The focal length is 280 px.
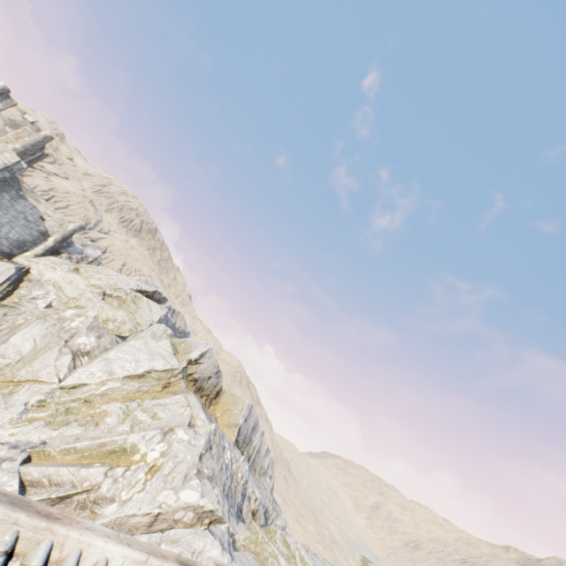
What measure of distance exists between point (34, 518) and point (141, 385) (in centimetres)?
2152

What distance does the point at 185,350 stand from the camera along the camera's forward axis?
24.6 m

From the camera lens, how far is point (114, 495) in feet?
36.6

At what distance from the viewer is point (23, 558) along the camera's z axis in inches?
58.5

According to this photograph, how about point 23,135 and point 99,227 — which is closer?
point 23,135

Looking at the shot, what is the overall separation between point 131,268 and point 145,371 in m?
49.5

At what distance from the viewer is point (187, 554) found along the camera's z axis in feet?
32.1

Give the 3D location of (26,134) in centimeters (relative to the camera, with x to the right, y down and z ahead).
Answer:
(-2581, -1493, 2853)

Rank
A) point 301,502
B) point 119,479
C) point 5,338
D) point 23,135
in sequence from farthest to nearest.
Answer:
point 301,502 → point 23,135 → point 5,338 → point 119,479

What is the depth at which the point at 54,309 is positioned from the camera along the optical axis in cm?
2427

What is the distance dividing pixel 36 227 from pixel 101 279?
762 cm

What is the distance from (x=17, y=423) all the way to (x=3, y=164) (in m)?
20.9

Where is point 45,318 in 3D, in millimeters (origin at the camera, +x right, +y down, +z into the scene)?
(-19469, 2937, 23203)

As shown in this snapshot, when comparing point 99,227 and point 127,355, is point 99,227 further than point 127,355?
Yes

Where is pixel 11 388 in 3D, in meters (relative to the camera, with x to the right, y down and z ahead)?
(-16.64, 6.47, 17.31)

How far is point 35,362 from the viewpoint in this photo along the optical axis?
62.5ft

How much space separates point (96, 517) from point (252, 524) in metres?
12.4

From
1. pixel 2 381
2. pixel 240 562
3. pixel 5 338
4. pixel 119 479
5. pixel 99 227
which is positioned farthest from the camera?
pixel 99 227

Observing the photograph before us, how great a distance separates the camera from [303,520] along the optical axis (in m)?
50.2

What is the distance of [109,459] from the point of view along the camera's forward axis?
12.8m

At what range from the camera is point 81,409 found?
693 inches

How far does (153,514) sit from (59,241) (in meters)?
27.8

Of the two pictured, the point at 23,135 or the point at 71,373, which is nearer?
the point at 71,373
